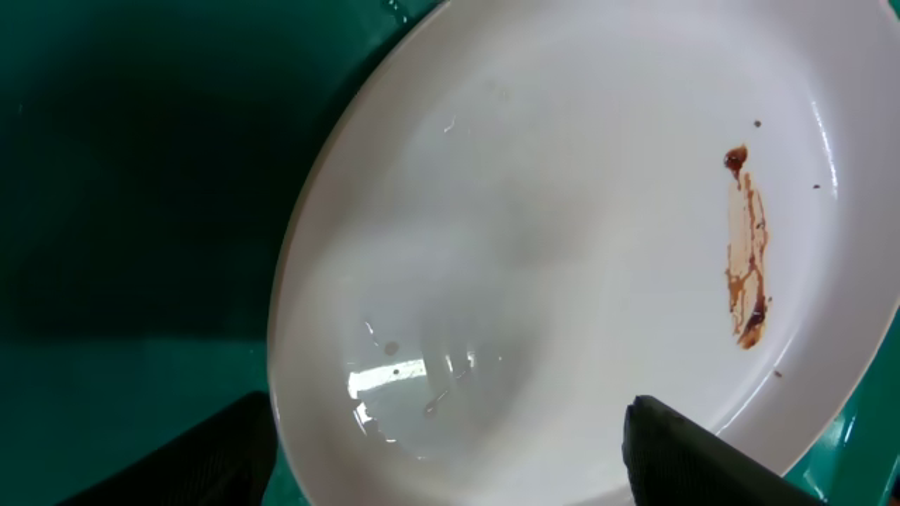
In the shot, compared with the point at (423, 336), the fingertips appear lower.
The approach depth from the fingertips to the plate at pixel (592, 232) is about 1.9 inches.
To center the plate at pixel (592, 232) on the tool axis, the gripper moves 1.6 inches to the right and 0.8 inches up.
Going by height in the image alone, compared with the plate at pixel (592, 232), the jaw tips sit lower.
